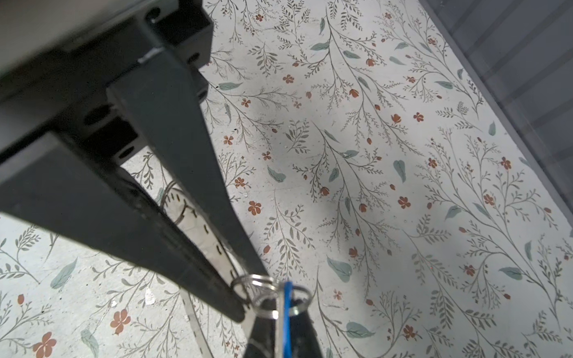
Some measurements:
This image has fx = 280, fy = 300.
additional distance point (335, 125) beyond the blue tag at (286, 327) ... 321 millimeters
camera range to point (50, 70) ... 65 millimeters
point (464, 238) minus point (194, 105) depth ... 293 millimeters
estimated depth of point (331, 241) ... 342 millimeters
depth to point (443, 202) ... 386 millimeters
